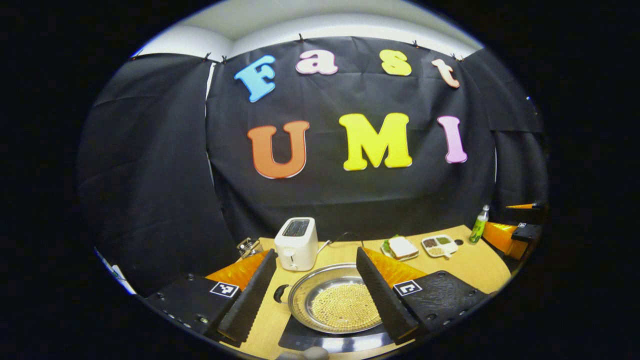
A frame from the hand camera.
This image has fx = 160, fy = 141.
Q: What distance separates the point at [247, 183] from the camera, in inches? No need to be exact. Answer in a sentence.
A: The camera is separated from the point at [247, 183] by 30 inches.
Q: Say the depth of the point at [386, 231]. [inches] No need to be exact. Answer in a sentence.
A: The distance from the camera to the point at [386, 231] is 30 inches.
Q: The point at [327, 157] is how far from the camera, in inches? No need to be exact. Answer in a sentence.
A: The distance between the camera and the point at [327, 157] comes out to 28 inches.
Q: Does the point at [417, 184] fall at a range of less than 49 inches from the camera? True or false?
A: true
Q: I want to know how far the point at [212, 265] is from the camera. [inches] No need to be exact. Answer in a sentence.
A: Looking through the camera, the point at [212, 265] is about 25 inches away.
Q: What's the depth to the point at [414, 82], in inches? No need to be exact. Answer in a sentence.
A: The point at [414, 82] appears at a camera distance of 23 inches.
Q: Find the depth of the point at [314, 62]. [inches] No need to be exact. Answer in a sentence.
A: The z-distance from the camera to the point at [314, 62] is 24 inches.
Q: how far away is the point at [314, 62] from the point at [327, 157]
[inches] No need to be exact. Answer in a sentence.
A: The point at [314, 62] lies at a distance from the point at [327, 157] of about 24 inches.
